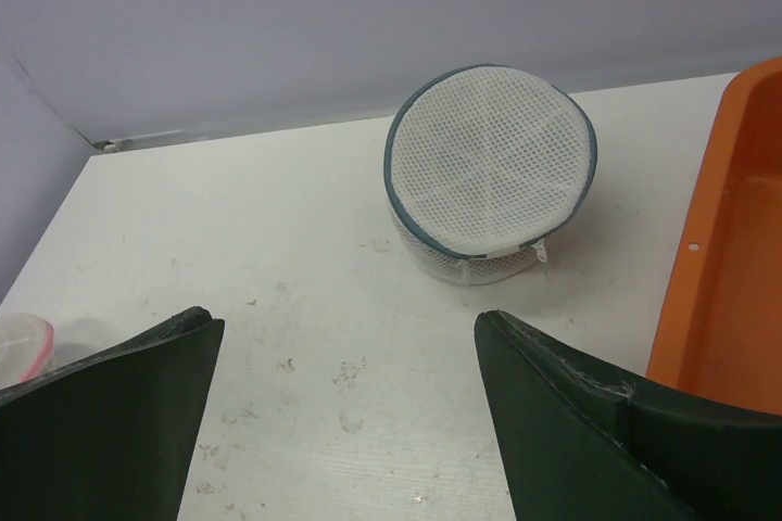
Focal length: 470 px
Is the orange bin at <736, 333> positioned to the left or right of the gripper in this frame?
Right, that's it.
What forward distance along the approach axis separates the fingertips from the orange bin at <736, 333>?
Something like 10.4 cm.
